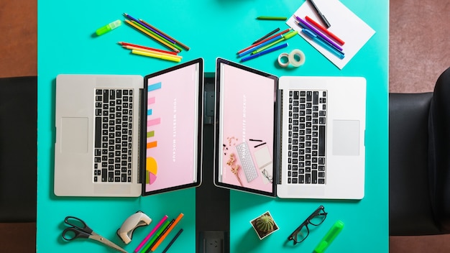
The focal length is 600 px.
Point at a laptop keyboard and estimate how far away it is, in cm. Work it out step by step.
Position in the image: (113, 135)
Endpoints: (111, 181), (114, 89)
Size in pixels = √((114 − 111)² + (181 − 89)²) = 92 px
Physical size ≈ 27.4 cm
Depth = focal length × physical size ÷ size in pixels = 600 × 27.4 ÷ 92 = 178.7 cm
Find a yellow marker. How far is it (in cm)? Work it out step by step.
Position in the image: (156, 55)
Endpoints: (131, 51), (180, 60)
Size in pixels = √((180 − 131)² + (60 − 51)²) = 50 px
Physical size ≈ 14.9 cm
Depth = focal length × physical size ÷ size in pixels = 600 × 14.9 ÷ 50 = 178.8 cm
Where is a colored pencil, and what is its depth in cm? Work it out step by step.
Position in the image: (147, 47)
Endpoints: (118, 42), (176, 54)
Size in pixels = √((176 − 118)² + (54 − 42)²) = 59 px
Physical size ≈ 17.6 cm
Depth = focal length × physical size ÷ size in pixels = 600 × 17.6 ÷ 59 = 179.0 cm
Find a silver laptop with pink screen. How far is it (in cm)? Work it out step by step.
Position in the image: (289, 133)
Endpoints: (216, 114), (364, 153)
Size in pixels = √((364 − 216)² + (153 − 114)²) = 153 px
Physical size ≈ 45.4 cm
Depth = focal length × physical size ÷ size in pixels = 600 × 45.4 ÷ 153 = 178.0 cm
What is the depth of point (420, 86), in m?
2.319
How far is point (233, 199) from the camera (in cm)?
179.6
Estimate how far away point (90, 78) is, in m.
1.795
